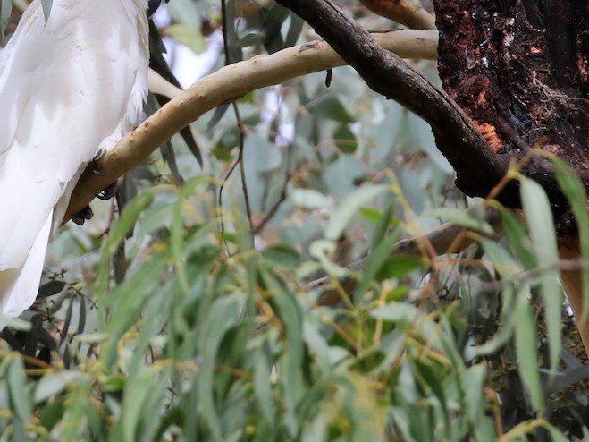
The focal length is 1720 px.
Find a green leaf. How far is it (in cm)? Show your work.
Position in the image: (548, 259)
Opposite edges: (533, 182), (557, 364)
Size in pixels = √((557 - 533)² + (364 - 182)²) = 184 px
True size ≈ 17.0 cm
Distance = focal length × true size / size in pixels = 1720 × 17.0 / 184 = 158.9 cm
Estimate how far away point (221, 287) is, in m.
1.62
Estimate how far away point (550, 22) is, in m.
2.18
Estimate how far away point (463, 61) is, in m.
2.16
